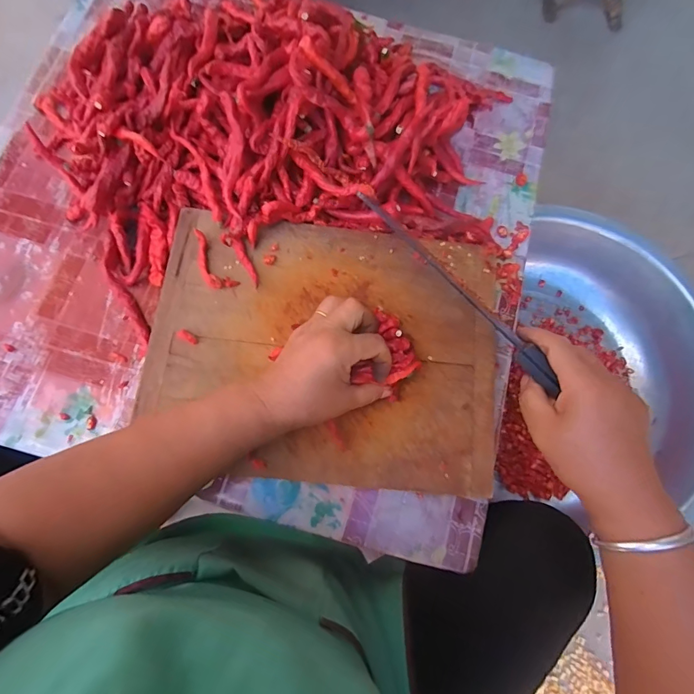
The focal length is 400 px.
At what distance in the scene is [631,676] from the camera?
0.833 feet

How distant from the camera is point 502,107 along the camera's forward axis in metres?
0.520

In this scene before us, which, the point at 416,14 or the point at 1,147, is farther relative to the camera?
the point at 416,14

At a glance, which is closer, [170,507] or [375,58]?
[170,507]

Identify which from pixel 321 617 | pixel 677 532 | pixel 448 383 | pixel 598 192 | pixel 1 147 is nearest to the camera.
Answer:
pixel 677 532

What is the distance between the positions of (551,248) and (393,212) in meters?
0.612

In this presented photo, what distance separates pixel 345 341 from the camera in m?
0.327

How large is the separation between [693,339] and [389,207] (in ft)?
2.431

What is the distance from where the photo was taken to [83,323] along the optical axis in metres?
0.423

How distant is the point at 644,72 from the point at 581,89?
16.6 cm

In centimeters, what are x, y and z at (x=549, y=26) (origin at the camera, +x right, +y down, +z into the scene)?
(59.1, -93.2, 117.8)

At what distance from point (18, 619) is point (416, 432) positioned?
30.5 centimetres

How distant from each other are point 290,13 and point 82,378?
0.425m

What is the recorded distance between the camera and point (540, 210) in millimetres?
847

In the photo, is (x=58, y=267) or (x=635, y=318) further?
(x=635, y=318)

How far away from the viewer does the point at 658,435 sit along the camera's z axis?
816 millimetres

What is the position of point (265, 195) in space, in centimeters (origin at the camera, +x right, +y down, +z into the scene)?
(-8.6, -16.0, 42.6)

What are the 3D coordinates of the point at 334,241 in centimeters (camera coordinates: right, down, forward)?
(-1.4, -11.2, 43.1)

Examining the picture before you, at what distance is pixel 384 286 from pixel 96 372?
0.307 meters

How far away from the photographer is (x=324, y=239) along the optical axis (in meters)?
0.431

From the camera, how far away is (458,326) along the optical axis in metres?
0.414

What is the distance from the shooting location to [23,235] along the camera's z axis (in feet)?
1.472

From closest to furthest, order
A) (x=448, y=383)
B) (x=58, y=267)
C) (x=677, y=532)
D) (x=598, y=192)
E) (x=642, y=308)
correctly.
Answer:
(x=677, y=532) → (x=448, y=383) → (x=58, y=267) → (x=642, y=308) → (x=598, y=192)
